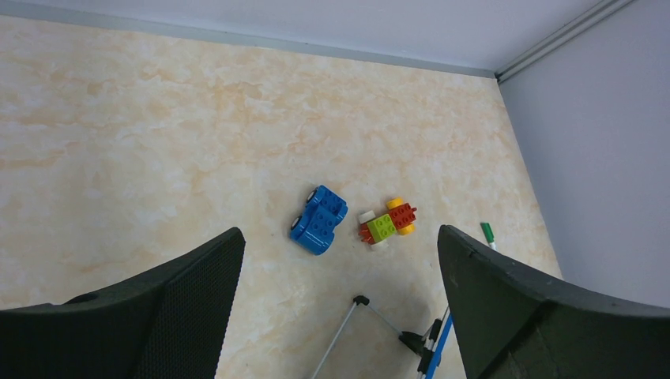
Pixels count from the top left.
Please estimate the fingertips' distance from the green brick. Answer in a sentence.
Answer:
The straight-line distance between the gripper tips and the green brick is 36.9 centimetres.
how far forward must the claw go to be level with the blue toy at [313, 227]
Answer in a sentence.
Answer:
The gripper's remaining advance to be level with the blue toy at [313, 227] is 18.0 centimetres.
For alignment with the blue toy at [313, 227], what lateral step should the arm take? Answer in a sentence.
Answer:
Taken left-right from the claw, the blue toy at [313, 227] is located 3.8 centimetres left.
